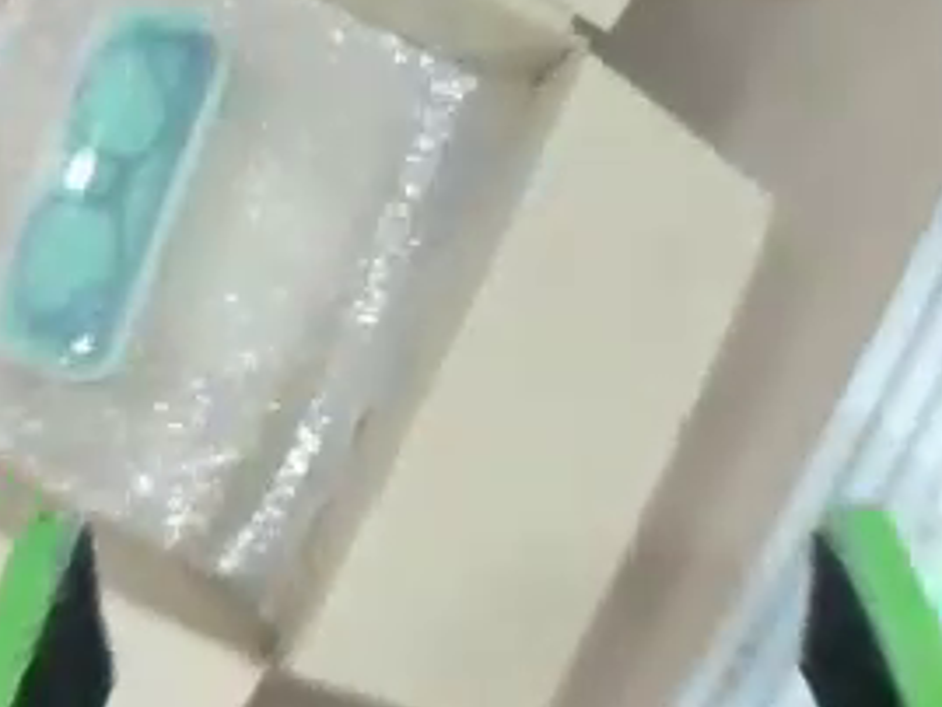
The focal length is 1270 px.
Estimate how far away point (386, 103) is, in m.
0.543
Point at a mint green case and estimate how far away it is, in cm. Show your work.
Location: (145, 96)
Opposite edges: (42, 370), (175, 12)
Size in the image = √((175 − 42)² + (370 − 12)²) = 382 px
Actual size ≈ 16.0 cm
Distance = focal length × actual size ÷ size in the image = 1270 × 16.0 ÷ 382 = 53.2 cm
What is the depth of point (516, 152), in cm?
47.7
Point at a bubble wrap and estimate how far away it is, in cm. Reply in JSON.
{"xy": [208, 446], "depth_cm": 51.9}
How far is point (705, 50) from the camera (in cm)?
56.3
